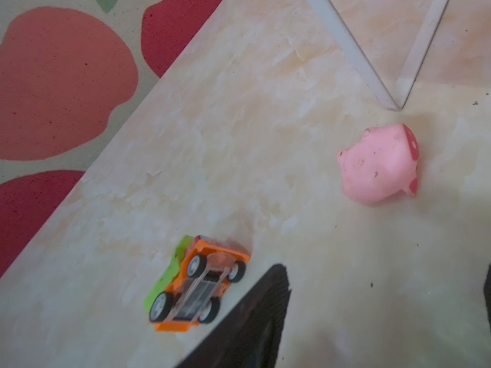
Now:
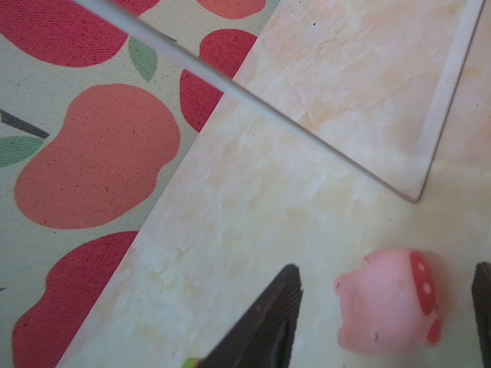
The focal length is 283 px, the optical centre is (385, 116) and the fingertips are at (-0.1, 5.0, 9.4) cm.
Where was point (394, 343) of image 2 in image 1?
[389, 179]
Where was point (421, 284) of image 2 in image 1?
[410, 140]
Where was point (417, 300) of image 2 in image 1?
[409, 148]
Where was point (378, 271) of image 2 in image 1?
[377, 135]
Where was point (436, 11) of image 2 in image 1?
out of view
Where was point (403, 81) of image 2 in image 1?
[390, 25]
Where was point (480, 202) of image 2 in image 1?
[451, 105]
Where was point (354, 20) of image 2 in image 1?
out of view
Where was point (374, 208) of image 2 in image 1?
[363, 118]
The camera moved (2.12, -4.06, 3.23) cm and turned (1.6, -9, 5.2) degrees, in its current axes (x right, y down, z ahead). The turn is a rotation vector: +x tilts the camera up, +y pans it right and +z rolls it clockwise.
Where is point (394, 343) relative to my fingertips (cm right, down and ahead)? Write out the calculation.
Match in image 1: (389, 179)
Lens distortion: small
With the camera's turn undone = (389, 179) rotated by (-1.6, 9, -5.2) degrees = (440, 186)
Parallax in y = 186 - 343 = -157 px
Pixels from centre = 186 - 116 = 70 px
Depth = (focal length * move down - pixels from centre * move ahead) / parallax = (283 * (-4.06) - 70 * 3.23) / (-157) = (-1148.98 - 226.1) / (-157) = -1375.08 / (-157) = 8.8 cm
Right of the camera ~ 0.3 cm
Down from the camera ~ 6.6 cm
Offset = (right, down, depth) - fingertips = (0.3, 6.6, 8.8) - (-0.1, 5.0, 9.4) = (0.4, 1.6, -0.6) cm
Would the fingertips close on that exact spot? maybe
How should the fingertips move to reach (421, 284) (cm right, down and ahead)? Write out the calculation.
Match in image 1: (410, 140)
Lens distortion: small
With the camera's turn undone = (410, 140) rotated by (-1.6, 9, -5.2) degrees = (458, 144)
Parallax in y = 144 - 284 = -140 px
Pixels from centre = 144 - 116 = 28 px
Depth = (focal length * move down - pixels from centre * move ahead) / parallax = (283 * (-4.06) - 28 * 3.23) / (-140) = (-1148.98 - 90.44) / (-140) = -1239.42 / (-140) = 8.9 cm
Right of the camera ~ 1.1 cm
Down from the camera ~ 4.9 cm
Offset = (right, down, depth) - fingertips = (1.1, 4.9, 8.9) - (-0.1, 5.0, 9.4) = (1.2, -0.1, -0.5) cm
Would the fingertips close on that exact spot? yes
